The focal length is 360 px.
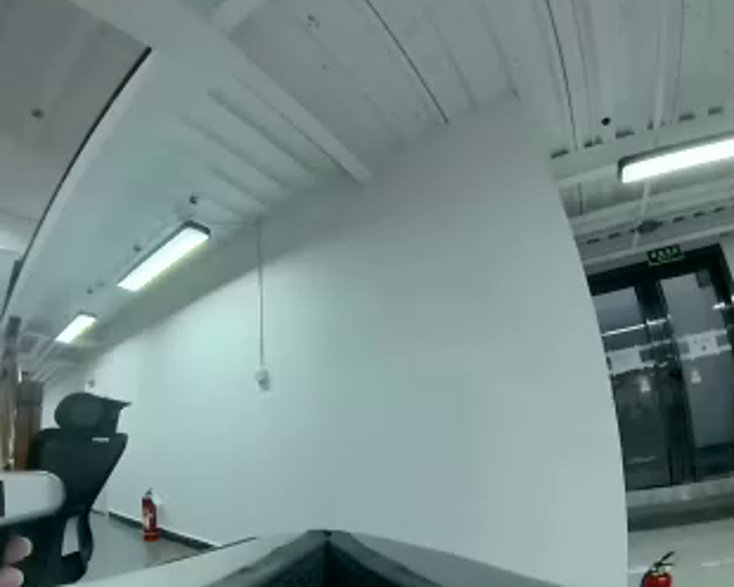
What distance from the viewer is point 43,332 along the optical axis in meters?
3.663

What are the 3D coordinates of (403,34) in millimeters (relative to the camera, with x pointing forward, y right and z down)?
(1556, 183, -1223)

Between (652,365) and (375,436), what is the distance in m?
3.128

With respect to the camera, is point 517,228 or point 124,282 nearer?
point 517,228

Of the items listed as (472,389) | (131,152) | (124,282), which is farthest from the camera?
(124,282)

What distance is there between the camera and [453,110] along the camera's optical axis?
6.535 ft

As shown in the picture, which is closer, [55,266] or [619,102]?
[619,102]

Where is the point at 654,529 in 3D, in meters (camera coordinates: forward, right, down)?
(2.332, 2.676, 1.984)

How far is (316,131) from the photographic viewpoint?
71.10 inches

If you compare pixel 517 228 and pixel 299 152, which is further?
pixel 299 152

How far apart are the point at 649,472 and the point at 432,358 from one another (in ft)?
9.849

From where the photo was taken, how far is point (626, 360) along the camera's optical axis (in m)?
3.198

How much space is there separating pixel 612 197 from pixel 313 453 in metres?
2.900

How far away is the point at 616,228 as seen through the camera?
2.913m

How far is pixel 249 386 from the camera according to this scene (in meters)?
2.234

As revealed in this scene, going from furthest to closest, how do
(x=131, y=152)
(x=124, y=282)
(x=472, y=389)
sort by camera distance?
(x=124, y=282) → (x=131, y=152) → (x=472, y=389)

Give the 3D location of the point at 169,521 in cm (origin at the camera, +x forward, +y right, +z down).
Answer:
(232.4, -164.4, 185.1)

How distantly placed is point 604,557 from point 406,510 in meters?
0.894

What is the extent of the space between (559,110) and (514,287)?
1276 millimetres

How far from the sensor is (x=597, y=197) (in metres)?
2.606

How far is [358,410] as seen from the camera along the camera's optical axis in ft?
5.838

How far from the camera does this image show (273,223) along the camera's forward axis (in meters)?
2.563

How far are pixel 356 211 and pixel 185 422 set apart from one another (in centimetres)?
206.5
